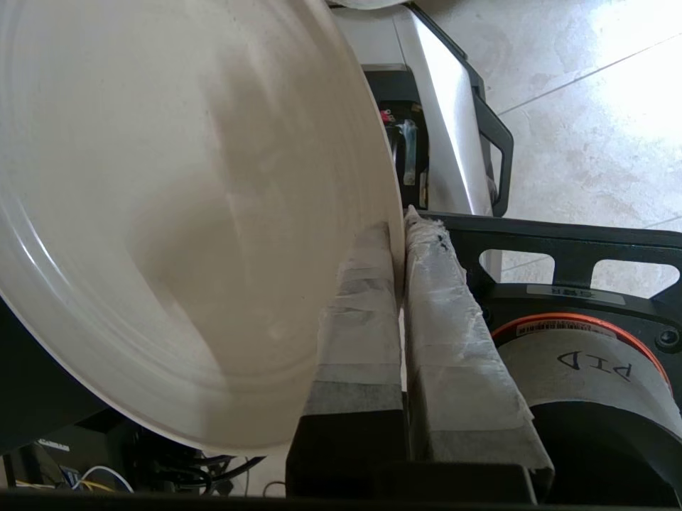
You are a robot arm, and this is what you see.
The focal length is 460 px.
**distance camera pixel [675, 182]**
Approximately 90.8 cm.

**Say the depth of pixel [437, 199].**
Approximately 82.9 cm.

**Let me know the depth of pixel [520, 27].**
Approximately 90.9 cm.

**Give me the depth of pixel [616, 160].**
Approximately 93.4 cm.

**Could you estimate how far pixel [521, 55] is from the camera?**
Approximately 92.7 cm.

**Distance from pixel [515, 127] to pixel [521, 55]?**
Approximately 14.7 cm.

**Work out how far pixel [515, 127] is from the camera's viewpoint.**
Approximately 98.2 cm.

